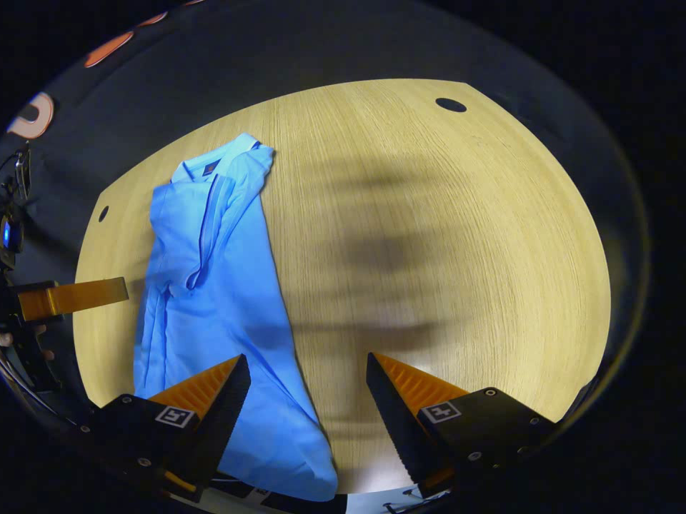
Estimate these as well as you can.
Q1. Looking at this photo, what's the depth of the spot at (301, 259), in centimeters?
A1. Approximately 21.8 cm.

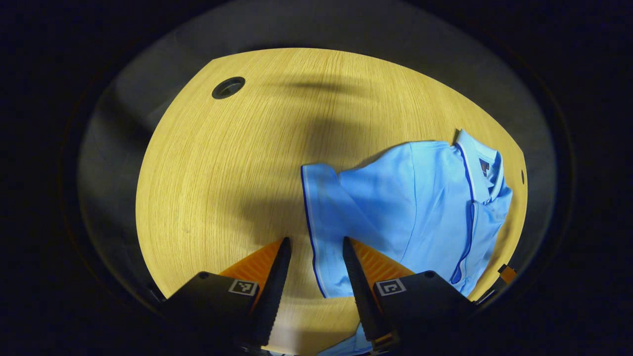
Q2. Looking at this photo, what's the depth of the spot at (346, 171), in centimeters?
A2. Approximately 15.5 cm.

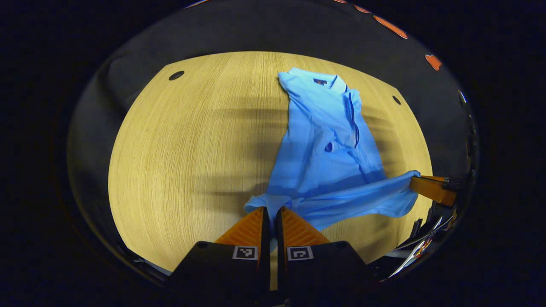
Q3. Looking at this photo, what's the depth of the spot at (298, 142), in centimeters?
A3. Approximately 23.2 cm.

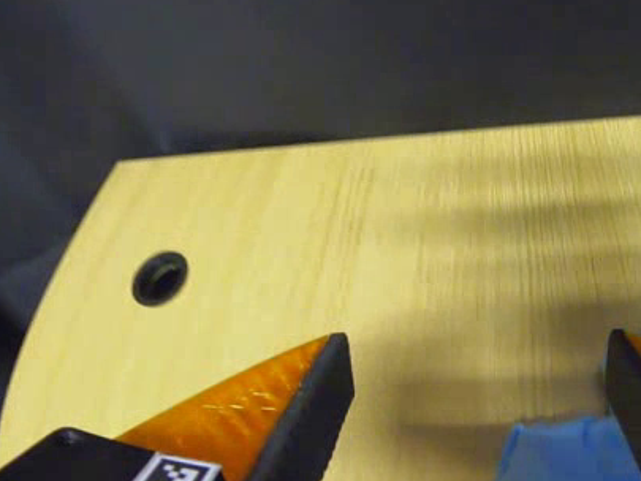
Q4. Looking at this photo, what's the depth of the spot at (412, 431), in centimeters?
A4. Approximately 24.9 cm.

